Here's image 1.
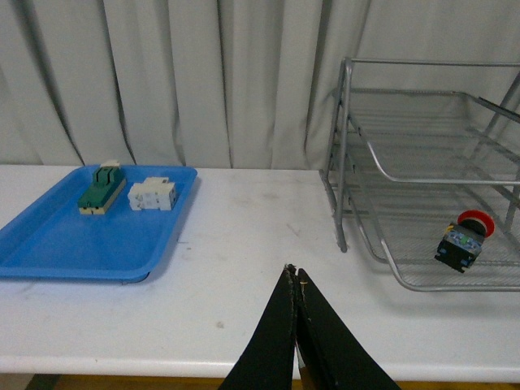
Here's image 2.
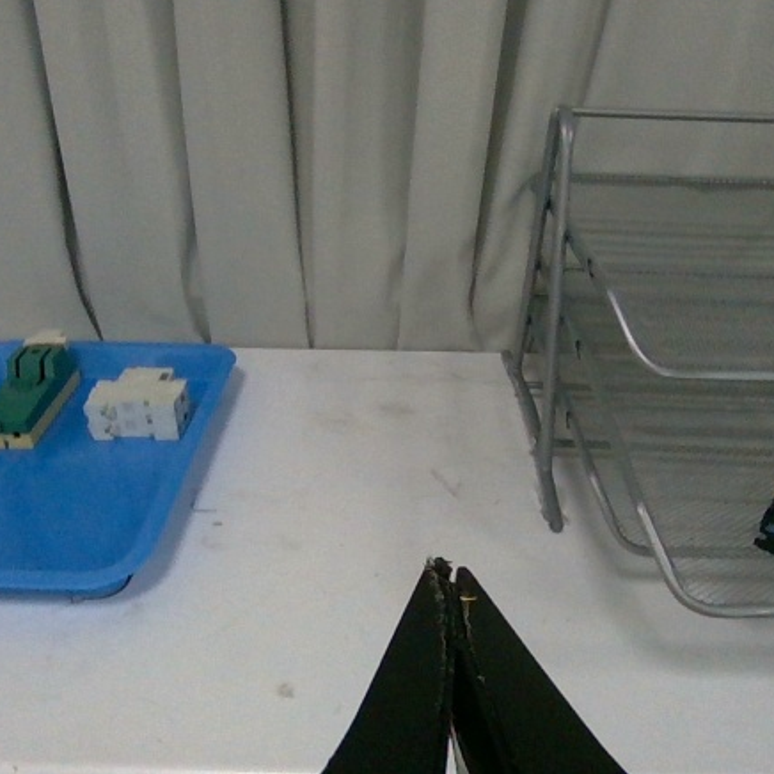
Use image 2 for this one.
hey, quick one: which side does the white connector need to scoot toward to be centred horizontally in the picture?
right
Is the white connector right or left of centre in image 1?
left
